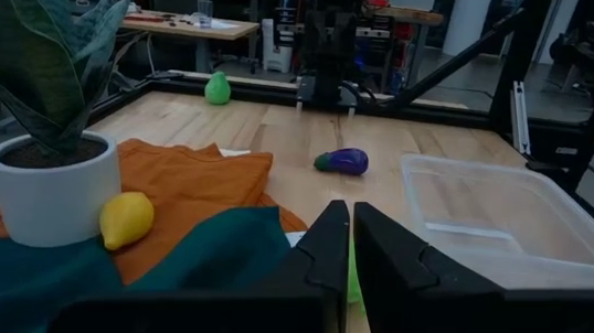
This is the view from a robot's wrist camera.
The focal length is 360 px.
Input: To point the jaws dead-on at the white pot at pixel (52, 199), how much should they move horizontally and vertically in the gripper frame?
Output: 23.4 centimeters left / 7.8 centimeters down
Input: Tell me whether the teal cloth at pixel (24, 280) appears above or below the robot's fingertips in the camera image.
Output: below
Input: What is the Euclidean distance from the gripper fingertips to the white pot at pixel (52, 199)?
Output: about 30.0 centimeters
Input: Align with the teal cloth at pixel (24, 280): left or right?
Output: left
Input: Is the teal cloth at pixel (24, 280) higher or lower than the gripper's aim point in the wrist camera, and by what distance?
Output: 12.8 centimeters down
